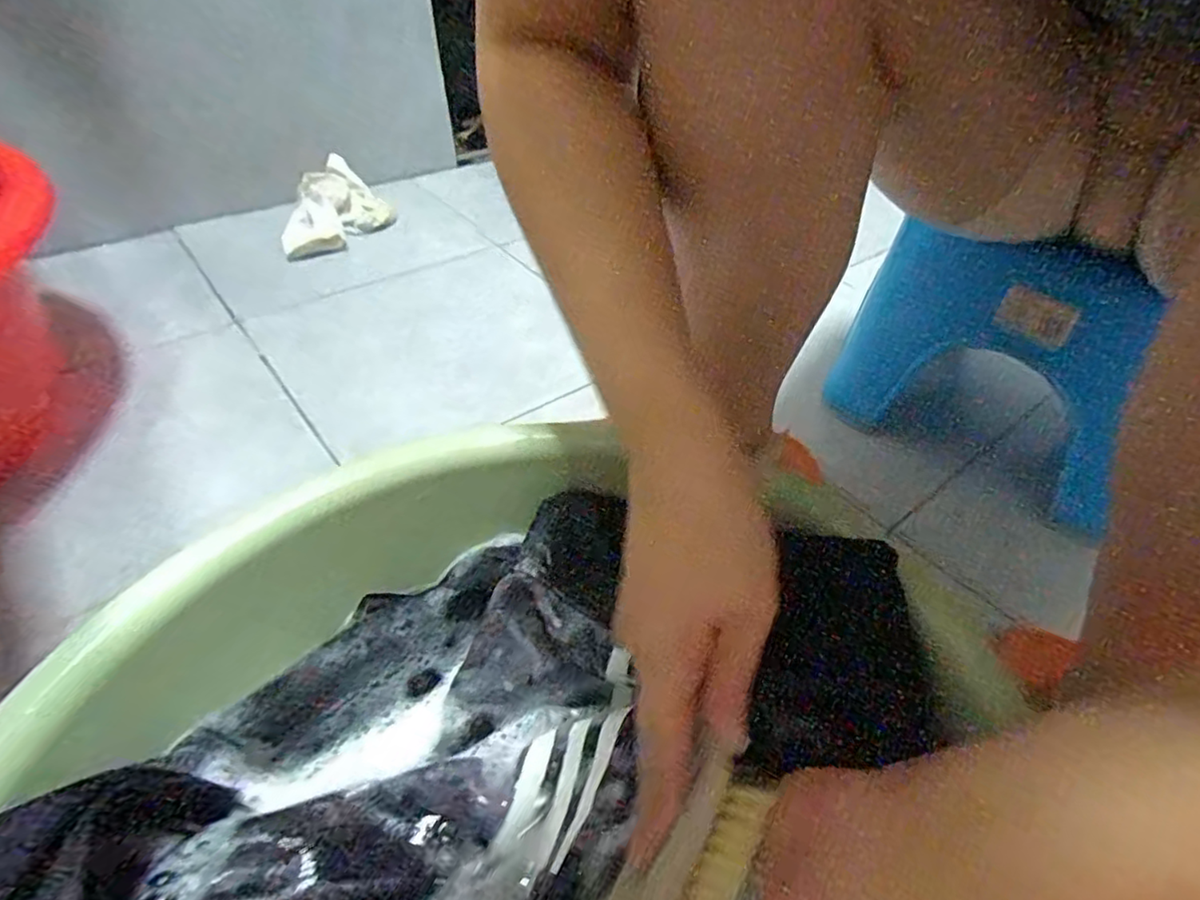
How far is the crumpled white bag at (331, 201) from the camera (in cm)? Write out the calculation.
Endpoints: (286, 258), (373, 189)
True size ≈ 13.9 cm
Apparent size = √((373 - 286)² + (258 - 189)²) = 111 px
Focal length ≈ 640 px
Depth = focal length × true size / apparent size = 640 × 13.9 / 111 = 80.1 cm
